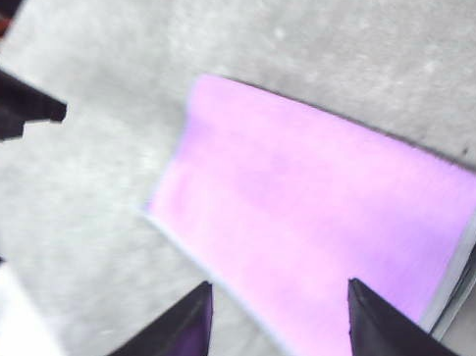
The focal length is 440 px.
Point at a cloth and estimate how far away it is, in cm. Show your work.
Pixel: (319, 216)
Opposite edges: (271, 334), (362, 127)
Size in pixels = √((362 − 271)² + (334 − 127)²) = 226 px
Physical size ≈ 12.7 cm
Depth = focal length × physical size / size in pixels = 440 × 12.7 / 226 = 24.7 cm
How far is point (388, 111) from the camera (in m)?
0.254
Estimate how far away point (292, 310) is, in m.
0.246
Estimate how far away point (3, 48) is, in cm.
72.2
